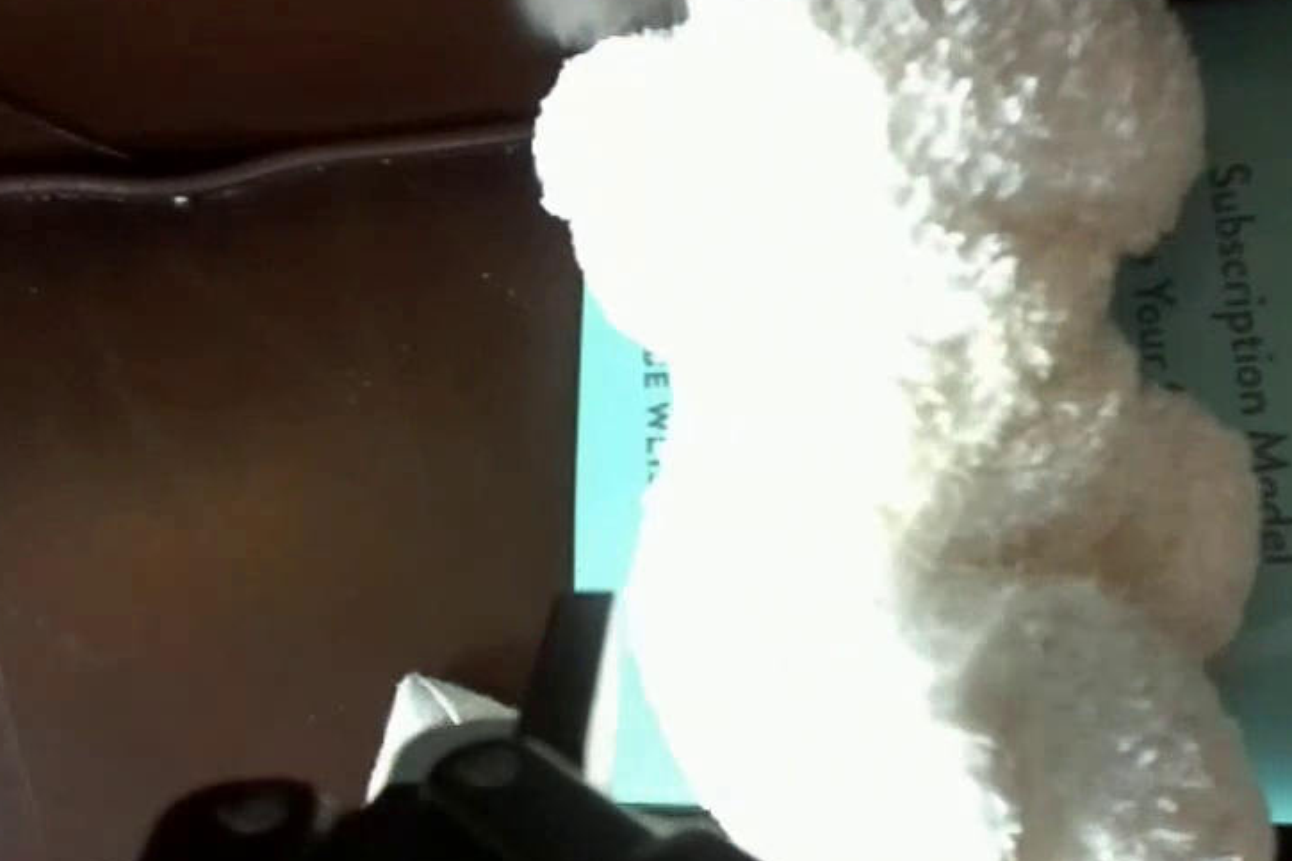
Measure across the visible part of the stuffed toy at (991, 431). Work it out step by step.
Real size ≈ 8.5 cm
Endpoints: (652, 480), (1195, 402)
Size in pixels = sqrt((1195 - 652)^2 + (480 - 402)^2) = 549 px
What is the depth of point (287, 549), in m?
0.287
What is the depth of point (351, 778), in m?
0.282
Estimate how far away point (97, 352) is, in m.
0.294
